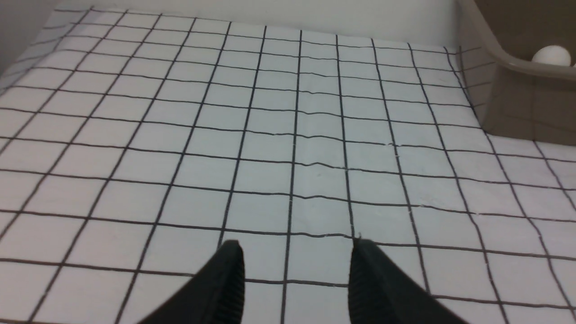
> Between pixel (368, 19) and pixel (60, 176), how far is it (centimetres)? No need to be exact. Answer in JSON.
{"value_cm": 41}
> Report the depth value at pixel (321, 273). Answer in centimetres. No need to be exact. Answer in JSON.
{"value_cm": 27}
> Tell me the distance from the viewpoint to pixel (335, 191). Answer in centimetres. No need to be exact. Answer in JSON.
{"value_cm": 33}
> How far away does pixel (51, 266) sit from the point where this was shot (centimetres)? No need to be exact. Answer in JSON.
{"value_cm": 26}
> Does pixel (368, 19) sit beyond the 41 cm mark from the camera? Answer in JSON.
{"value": true}
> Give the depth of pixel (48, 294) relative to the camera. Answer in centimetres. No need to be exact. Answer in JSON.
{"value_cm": 25}
